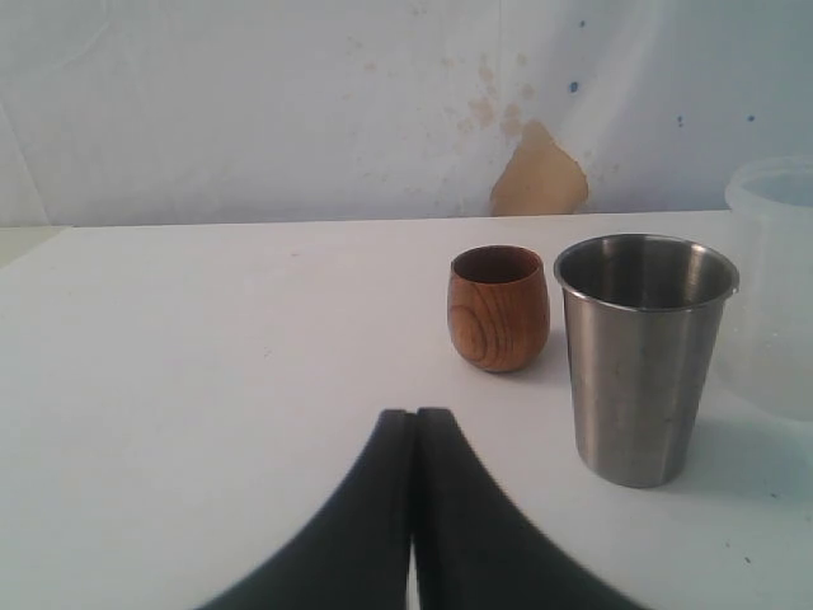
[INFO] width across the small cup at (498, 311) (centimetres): 7.0
